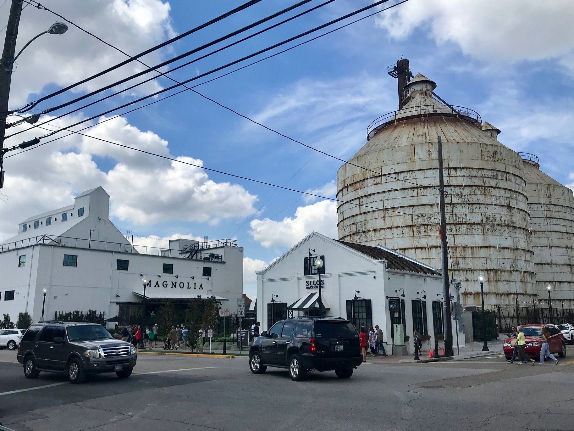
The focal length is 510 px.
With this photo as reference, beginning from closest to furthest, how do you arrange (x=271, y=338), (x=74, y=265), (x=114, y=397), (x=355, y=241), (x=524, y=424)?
1. (x=524, y=424)
2. (x=114, y=397)
3. (x=271, y=338)
4. (x=74, y=265)
5. (x=355, y=241)

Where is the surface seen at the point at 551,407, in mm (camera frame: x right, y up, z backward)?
(5454, -3944, -10477)

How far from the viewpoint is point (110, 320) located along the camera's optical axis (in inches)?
1859

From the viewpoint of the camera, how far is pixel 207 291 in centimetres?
5944

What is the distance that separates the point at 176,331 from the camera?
36.1 m

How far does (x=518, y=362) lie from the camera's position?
22219 millimetres

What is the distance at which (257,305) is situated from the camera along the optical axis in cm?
3522

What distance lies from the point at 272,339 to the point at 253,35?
9.96m

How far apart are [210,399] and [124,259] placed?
42668 mm

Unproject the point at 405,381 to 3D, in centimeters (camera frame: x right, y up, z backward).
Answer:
(348, -489, -1502)

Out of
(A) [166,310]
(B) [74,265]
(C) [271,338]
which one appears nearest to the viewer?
(C) [271,338]

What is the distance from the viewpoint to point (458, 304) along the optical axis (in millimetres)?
29824

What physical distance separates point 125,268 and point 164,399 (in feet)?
137

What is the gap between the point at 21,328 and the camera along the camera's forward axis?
42.5 m

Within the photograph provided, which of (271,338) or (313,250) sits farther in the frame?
(313,250)

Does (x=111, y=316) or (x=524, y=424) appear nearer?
(x=524, y=424)

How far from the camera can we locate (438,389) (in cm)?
1314

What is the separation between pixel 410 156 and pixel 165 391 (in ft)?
148

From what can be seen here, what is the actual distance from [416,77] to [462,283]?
29857 mm

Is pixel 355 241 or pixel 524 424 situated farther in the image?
pixel 355 241

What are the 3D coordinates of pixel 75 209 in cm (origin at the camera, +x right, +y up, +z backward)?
(-2384, 63, -5785)

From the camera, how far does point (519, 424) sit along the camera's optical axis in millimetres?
8866

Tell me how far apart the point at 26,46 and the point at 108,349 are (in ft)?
29.6
